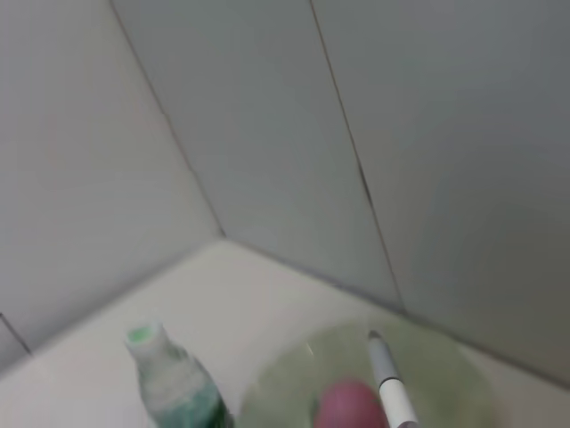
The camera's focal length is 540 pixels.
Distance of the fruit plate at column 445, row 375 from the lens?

about 47.9 centimeters

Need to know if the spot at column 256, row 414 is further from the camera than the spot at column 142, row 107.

no

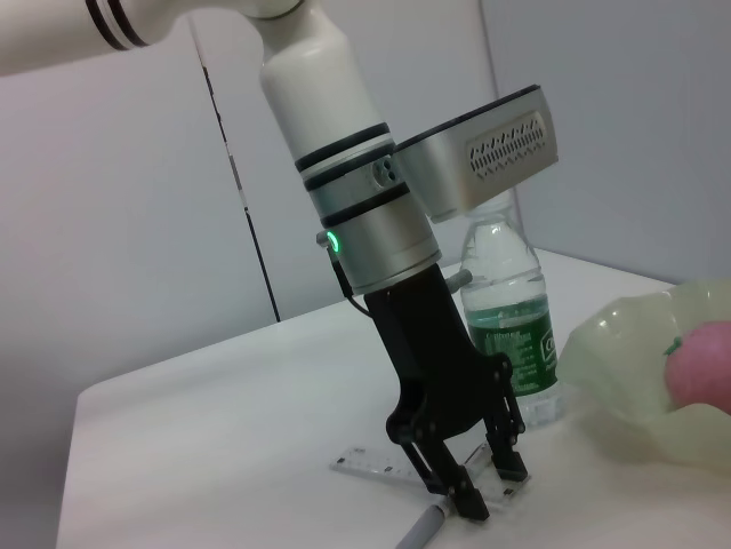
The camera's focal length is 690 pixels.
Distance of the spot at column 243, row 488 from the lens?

about 51.2 centimeters

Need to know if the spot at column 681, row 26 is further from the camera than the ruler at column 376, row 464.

yes

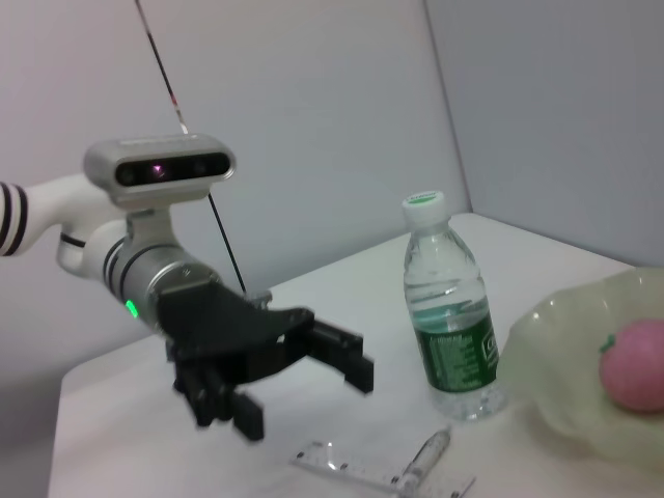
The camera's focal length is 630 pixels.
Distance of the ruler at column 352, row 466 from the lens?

about 46.6 centimeters

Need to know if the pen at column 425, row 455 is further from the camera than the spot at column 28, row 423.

no

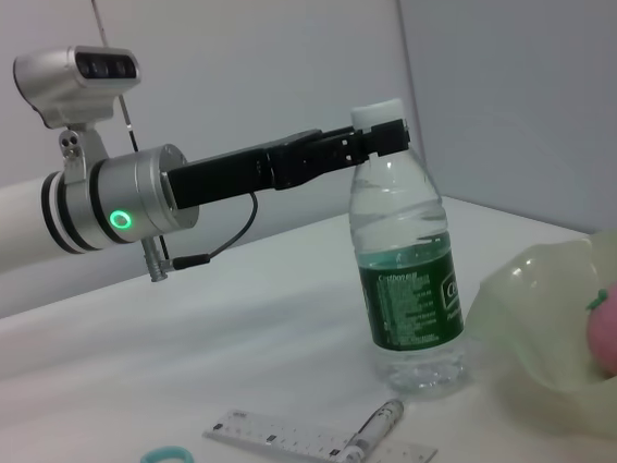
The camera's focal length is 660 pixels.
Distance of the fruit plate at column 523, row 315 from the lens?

about 42.8 centimeters

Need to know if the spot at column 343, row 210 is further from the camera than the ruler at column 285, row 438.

yes

